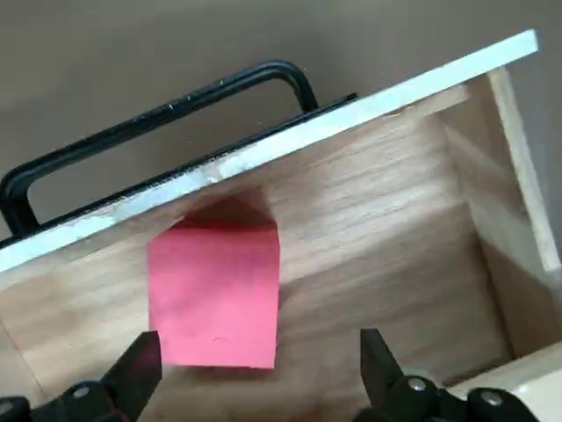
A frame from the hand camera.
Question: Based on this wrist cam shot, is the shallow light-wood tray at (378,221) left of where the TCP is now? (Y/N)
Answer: N

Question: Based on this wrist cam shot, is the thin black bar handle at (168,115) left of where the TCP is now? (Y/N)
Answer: Y

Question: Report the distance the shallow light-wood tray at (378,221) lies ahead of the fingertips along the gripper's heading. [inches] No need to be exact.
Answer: About 2 in, forward only.

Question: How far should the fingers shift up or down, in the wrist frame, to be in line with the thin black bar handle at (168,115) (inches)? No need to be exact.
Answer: Should be 4 in up.

